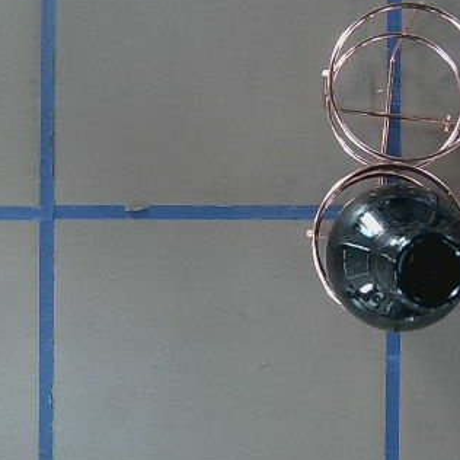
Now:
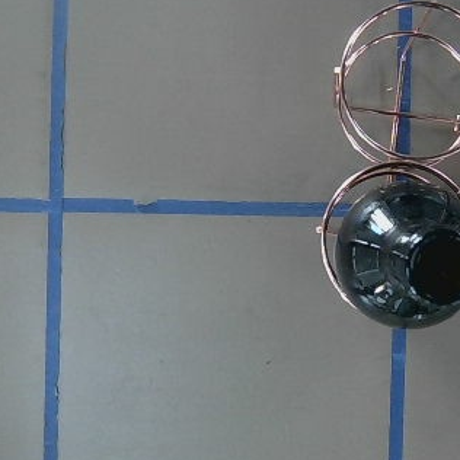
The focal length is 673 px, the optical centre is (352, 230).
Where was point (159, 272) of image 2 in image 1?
[151, 278]
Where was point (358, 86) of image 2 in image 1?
[348, 88]
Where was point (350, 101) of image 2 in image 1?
[339, 103]
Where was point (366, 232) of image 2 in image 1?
[355, 235]
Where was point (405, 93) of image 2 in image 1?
[395, 95]
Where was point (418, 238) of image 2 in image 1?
[406, 241]
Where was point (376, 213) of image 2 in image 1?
[365, 216]
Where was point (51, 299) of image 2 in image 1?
[44, 306]
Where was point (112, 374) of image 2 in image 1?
[106, 381]
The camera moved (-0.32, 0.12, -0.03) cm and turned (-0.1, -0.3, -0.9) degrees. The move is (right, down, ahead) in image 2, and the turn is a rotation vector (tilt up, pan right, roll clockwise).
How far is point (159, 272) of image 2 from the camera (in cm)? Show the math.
Same point in image 1: (151, 278)
Lens distortion: small
Without the rotation = (151, 278) rotated by (0.1, 0.3, 0.9) degrees = (154, 274)
Parallax in x = 154 - 159 = -5 px, too small to triangulate
Depth by eye: about 47.2 cm
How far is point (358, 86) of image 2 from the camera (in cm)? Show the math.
Same point in image 1: (348, 88)
Lens distortion: small
Without the rotation = (348, 88) rotated by (0.1, 0.3, 0.9) degrees = (354, 87)
Parallax in x = 354 - 358 = -4 px, too small to triangulate
Depth by eye: about 47.2 cm
